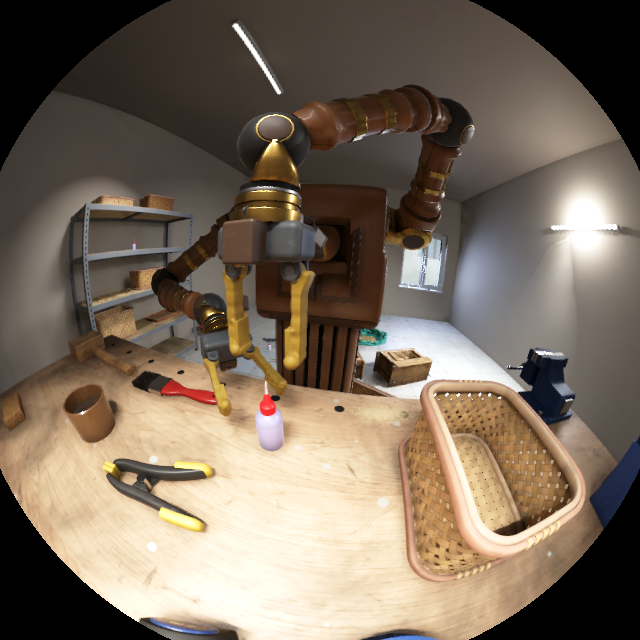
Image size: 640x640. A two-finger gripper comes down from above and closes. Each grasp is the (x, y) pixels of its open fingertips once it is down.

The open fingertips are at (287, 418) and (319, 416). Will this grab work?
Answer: No

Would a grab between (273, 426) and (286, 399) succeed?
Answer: No

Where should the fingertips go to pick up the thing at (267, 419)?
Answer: [[242, 411], [293, 413]]

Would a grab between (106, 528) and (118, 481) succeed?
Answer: No

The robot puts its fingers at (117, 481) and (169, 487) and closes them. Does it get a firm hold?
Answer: No

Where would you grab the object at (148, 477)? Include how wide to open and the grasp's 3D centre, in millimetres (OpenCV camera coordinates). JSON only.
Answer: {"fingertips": [[149, 518], [165, 464]], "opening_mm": 87, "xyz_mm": [-195, 204, 142]}

